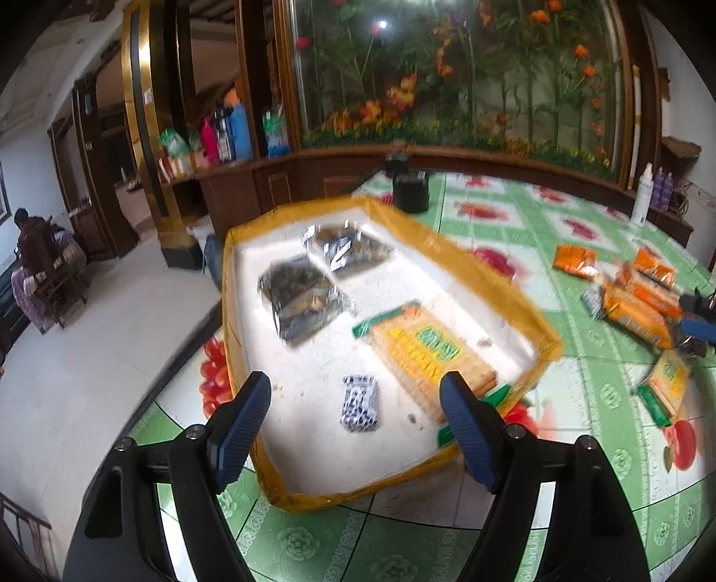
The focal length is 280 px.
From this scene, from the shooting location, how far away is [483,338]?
20.1 cm

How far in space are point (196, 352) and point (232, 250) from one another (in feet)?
0.44

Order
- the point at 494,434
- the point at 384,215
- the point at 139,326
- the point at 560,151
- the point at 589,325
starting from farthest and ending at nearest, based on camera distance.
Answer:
the point at 139,326 → the point at 560,151 → the point at 384,215 → the point at 589,325 → the point at 494,434

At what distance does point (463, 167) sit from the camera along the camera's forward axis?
1.12m

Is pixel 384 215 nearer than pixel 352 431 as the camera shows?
No

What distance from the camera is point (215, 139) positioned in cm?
140.1

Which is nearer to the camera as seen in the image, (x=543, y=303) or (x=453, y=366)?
(x=453, y=366)

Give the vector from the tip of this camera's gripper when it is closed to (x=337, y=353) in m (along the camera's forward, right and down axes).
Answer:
(0.070, -0.014, 0.004)

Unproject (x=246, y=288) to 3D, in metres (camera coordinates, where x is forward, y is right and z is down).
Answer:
(0.260, -0.109, -0.012)

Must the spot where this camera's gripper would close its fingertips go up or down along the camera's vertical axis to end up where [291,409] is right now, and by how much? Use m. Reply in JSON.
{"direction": "down", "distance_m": 0.035}

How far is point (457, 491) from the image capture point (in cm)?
11.8

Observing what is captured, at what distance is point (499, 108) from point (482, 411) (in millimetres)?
1453

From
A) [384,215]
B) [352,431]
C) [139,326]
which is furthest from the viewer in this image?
[139,326]

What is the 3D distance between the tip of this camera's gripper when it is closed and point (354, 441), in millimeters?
51

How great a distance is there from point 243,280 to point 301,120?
4.418 feet

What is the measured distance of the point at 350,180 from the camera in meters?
1.31

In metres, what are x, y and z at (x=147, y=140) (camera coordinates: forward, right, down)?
(1.290, -1.497, -1.154)

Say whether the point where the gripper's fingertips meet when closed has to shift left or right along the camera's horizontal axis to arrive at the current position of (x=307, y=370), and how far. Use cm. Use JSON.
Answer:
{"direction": "left", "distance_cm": 3.4}

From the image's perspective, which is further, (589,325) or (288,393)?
(589,325)

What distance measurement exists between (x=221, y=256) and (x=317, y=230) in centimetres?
142.8

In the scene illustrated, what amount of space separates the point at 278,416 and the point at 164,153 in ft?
6.58

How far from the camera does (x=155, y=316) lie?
152.0 centimetres

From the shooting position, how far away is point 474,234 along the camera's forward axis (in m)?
0.35

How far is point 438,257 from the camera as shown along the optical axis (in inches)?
9.76

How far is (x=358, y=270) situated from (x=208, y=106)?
1.99 meters

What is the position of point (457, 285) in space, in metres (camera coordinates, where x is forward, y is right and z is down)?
(0.232, 0.089, -0.013)

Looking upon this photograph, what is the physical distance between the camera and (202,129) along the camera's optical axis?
1.40 meters
